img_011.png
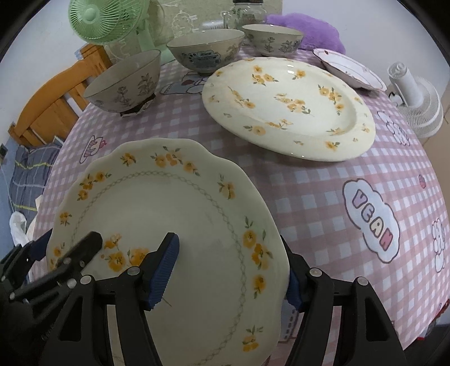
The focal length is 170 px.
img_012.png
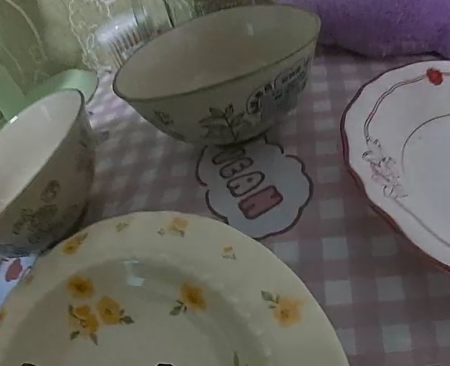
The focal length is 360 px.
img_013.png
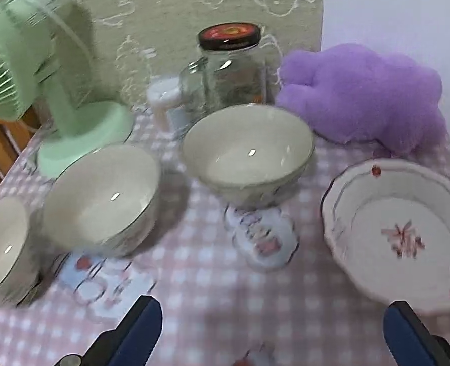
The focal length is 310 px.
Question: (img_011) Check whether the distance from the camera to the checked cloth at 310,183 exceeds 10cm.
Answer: yes

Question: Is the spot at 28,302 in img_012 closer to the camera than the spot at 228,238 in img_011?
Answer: no

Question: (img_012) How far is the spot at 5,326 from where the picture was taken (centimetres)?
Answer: 16.2

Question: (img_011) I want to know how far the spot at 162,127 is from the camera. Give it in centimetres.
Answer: 19.2

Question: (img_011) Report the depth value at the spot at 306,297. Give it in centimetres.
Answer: 6.2

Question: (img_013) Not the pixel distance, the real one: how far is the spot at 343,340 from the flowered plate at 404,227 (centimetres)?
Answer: 13.7

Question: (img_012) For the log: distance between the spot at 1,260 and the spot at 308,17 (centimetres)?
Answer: 28.6

